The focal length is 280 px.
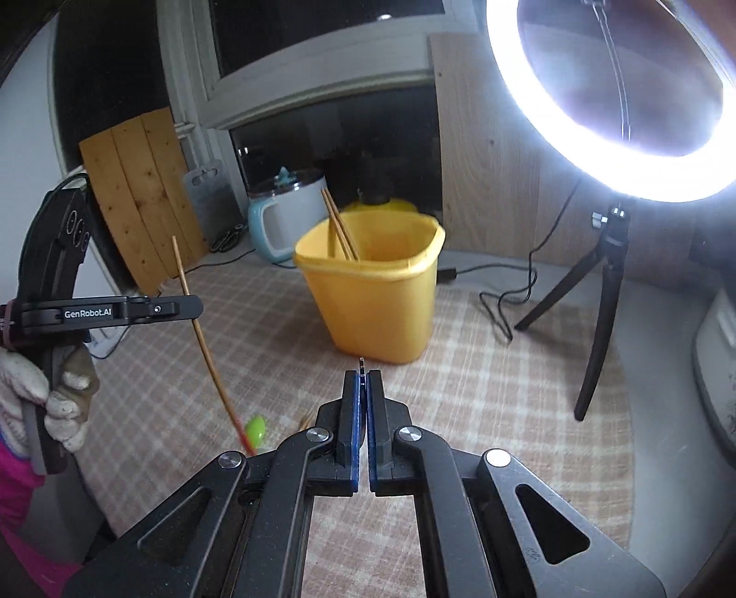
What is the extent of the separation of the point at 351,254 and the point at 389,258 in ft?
0.155

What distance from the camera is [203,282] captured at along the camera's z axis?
0.564 meters

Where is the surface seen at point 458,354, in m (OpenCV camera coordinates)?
(0.112, 0.058, 0.321)

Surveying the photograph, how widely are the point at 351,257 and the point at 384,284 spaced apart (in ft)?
0.326

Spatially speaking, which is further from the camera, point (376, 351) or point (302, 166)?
point (302, 166)

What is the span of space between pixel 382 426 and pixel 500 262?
0.454 m

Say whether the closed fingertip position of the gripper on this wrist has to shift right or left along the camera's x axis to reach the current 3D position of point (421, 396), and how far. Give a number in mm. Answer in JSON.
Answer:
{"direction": "right", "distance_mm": 60}

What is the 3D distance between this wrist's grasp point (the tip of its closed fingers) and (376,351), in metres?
0.191

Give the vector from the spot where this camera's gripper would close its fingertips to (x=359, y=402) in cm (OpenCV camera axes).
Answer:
(-0.2, -0.1, -3.0)

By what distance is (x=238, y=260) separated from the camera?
0.618 metres

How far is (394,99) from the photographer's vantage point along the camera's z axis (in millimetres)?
466

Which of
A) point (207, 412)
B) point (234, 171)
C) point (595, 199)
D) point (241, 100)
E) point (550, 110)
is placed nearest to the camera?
point (550, 110)

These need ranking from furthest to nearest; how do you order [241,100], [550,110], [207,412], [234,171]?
[234,171] → [241,100] → [207,412] → [550,110]

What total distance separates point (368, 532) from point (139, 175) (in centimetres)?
78.7

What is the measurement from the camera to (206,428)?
0.283 metres

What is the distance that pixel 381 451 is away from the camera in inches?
2.90

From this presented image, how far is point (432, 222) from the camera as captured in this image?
0.280m

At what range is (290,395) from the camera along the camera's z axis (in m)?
0.312

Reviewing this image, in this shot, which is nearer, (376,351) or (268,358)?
(376,351)

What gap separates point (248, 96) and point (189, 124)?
0.715 ft

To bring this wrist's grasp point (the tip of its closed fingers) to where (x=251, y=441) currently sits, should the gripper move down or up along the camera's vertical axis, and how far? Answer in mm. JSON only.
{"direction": "down", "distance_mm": 107}

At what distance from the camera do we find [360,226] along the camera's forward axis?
334 millimetres

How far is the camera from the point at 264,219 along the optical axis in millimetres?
493

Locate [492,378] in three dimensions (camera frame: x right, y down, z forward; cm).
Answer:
(14.4, 8.1, 28.5)

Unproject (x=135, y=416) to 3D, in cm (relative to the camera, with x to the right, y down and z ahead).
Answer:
(-34.2, 16.6, 29.6)

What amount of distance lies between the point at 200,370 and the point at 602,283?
50.1 cm

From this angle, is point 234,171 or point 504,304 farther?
point 234,171
